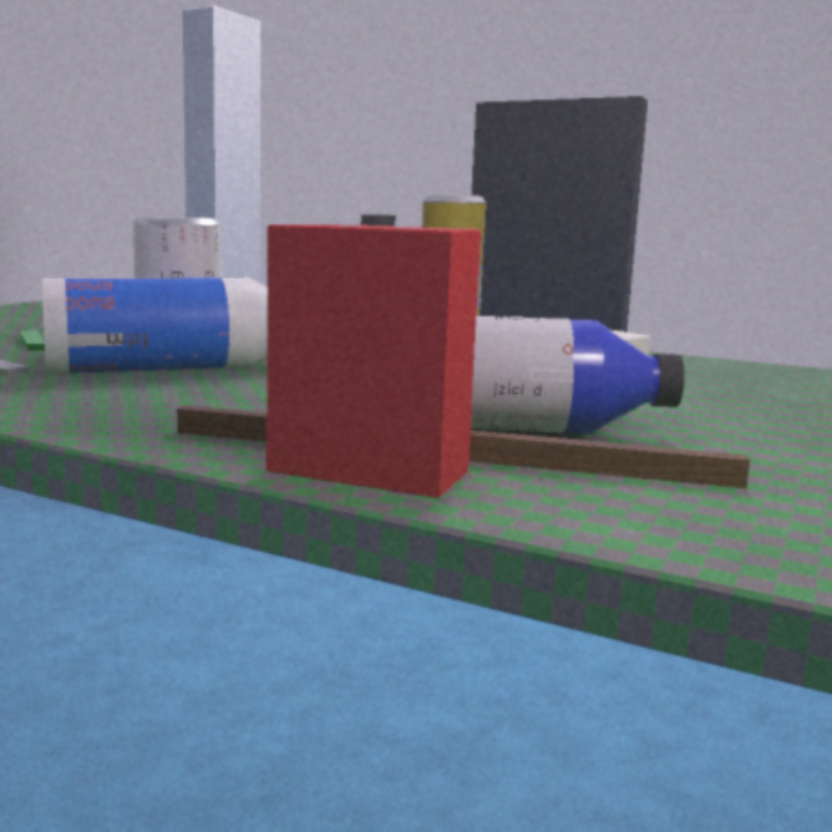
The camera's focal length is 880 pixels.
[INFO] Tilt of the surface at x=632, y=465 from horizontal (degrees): 90
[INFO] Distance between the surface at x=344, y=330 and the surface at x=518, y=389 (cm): 12.9
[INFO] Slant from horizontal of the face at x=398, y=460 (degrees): 90
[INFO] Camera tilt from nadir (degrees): 77
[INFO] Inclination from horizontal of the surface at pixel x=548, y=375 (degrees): 79
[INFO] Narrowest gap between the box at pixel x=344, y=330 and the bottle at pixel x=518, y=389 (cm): 4.7
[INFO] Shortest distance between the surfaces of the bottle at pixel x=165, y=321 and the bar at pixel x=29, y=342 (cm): 7.4
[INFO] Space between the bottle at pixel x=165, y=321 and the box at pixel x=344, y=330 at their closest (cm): 21.0
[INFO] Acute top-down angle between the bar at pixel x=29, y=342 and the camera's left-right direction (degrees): 63
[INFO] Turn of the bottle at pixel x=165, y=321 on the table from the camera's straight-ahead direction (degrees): 67
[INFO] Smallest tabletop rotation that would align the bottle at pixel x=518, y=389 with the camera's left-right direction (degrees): 2
